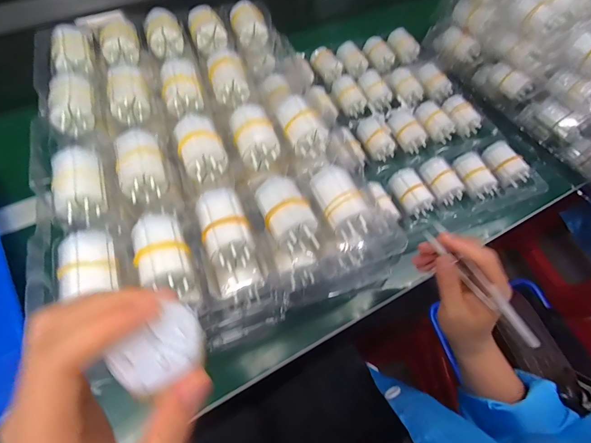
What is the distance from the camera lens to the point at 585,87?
16.57 inches

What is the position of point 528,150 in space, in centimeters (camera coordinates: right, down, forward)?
(38.1, -11.7, 53.0)

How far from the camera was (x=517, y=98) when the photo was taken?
0.509m

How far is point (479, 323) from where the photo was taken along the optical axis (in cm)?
30.3

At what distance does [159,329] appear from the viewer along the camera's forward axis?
0.483 feet

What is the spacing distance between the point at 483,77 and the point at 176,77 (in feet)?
1.637

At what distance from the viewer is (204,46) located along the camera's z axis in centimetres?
38.9

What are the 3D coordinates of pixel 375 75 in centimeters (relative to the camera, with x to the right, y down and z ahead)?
(13.1, -24.2, 53.1)

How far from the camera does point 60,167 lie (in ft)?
0.901

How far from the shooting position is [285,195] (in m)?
0.278

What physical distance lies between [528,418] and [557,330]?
0.389 metres

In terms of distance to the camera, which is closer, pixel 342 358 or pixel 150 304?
pixel 150 304

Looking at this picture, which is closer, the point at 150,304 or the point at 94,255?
the point at 150,304

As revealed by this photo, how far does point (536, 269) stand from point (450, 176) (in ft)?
3.179

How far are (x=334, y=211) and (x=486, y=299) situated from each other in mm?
156

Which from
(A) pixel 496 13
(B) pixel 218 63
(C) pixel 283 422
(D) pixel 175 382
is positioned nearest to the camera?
(D) pixel 175 382

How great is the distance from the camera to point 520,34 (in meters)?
0.476

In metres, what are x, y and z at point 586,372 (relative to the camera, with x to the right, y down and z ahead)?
(0.509, 0.263, 0.573)

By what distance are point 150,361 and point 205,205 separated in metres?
0.145

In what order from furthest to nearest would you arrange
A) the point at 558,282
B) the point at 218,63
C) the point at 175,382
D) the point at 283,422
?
the point at 558,282 > the point at 283,422 > the point at 218,63 > the point at 175,382

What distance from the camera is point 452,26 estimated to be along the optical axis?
1.827 ft

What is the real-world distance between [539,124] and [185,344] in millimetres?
605

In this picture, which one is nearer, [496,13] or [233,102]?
[233,102]
